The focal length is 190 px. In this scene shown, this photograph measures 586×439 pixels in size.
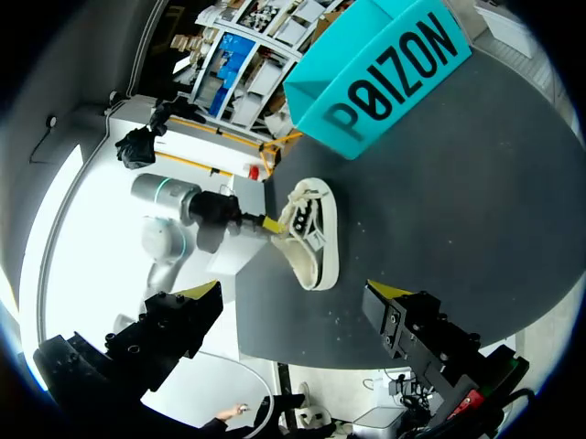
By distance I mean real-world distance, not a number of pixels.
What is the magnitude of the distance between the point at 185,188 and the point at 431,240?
17.66 inches

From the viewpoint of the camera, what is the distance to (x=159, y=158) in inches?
73.49

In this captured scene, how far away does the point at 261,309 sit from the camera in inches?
23.61

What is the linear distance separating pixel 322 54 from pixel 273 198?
1.703 feet

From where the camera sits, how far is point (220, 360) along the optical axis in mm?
1256

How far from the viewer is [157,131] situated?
5.147ft

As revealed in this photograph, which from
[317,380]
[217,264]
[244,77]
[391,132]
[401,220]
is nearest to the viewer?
[401,220]

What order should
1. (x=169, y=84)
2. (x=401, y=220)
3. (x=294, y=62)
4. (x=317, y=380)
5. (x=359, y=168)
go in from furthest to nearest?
(x=169, y=84), (x=294, y=62), (x=317, y=380), (x=359, y=168), (x=401, y=220)

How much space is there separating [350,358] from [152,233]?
476mm

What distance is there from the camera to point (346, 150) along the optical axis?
1.227 feet

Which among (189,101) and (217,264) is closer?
(217,264)

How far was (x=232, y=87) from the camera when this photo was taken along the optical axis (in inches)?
70.04

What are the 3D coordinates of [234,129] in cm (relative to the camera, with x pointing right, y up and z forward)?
(-77.1, 115.0, 226.9)

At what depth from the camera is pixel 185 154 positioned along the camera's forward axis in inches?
84.76

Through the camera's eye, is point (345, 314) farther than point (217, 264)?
No

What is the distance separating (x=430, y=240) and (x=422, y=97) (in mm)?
264

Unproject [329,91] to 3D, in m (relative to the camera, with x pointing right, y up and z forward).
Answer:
(0.057, 0.201, 0.260)

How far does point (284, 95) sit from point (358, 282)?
8.177 feet

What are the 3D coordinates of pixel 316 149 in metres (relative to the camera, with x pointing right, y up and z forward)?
(0.066, 0.196, 0.536)

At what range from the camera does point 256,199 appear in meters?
0.752

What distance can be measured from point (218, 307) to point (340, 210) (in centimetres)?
33.8

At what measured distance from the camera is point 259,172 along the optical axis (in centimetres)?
259.4
